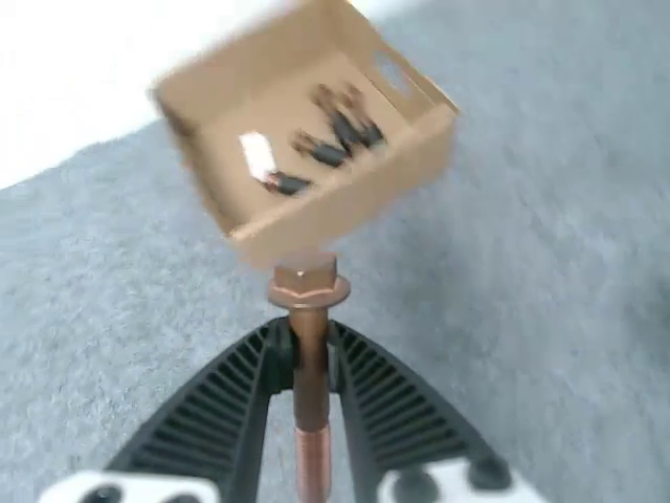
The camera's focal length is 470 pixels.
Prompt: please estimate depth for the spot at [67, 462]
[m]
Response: About 0.330 metres

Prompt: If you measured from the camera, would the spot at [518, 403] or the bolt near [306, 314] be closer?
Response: The bolt near [306, 314]

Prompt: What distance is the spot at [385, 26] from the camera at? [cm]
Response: About 48.6 centimetres

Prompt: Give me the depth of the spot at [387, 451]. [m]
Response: About 0.081 metres

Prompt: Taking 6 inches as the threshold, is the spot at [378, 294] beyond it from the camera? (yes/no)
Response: Yes

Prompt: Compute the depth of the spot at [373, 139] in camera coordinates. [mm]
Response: About 406 millimetres

